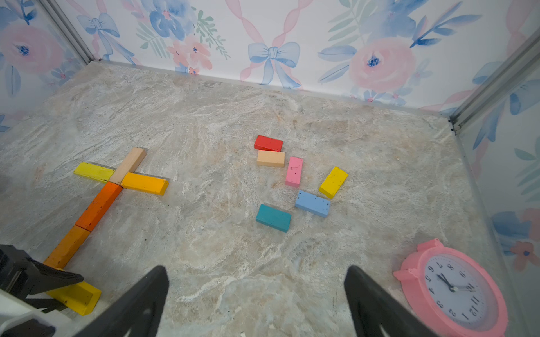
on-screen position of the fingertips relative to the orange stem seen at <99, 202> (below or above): below
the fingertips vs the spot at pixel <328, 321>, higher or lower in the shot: higher
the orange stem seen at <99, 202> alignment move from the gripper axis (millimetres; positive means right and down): (-311, 132)
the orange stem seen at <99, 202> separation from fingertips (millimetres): 412
